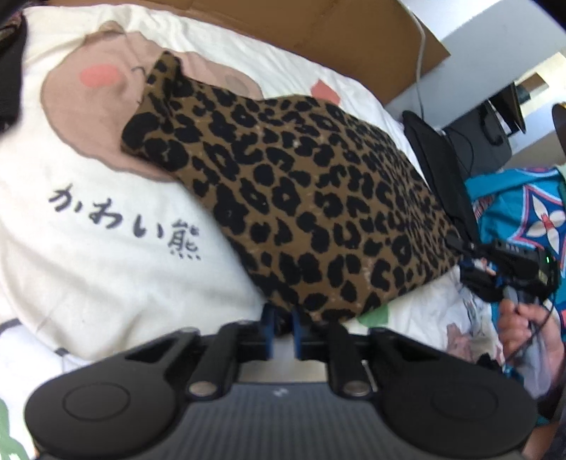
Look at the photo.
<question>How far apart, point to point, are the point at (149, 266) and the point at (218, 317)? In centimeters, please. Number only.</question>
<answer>4.0</answer>
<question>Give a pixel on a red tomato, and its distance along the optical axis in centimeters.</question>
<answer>Not visible.</answer>
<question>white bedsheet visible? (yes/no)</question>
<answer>Yes.</answer>
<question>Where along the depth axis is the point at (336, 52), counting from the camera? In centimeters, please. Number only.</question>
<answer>35.8</answer>
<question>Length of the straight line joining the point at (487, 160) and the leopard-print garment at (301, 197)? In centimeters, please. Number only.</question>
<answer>88.4</answer>
